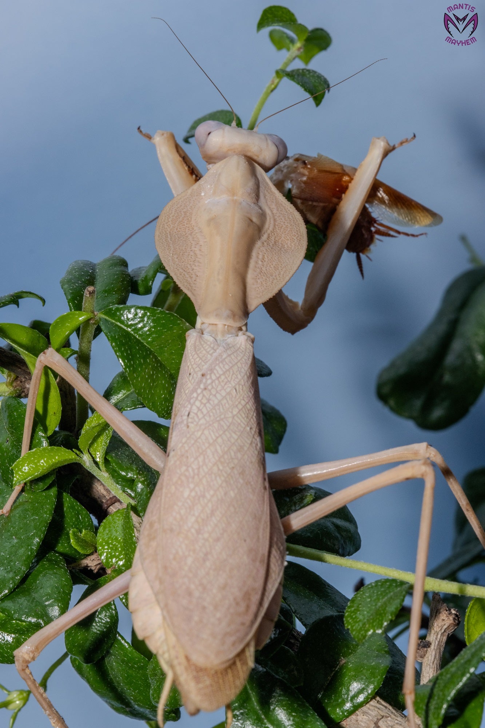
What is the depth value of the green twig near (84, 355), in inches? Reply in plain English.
The camera is 6 in from the green twig near (84, 355).
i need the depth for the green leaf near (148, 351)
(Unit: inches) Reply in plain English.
5 in from the camera.
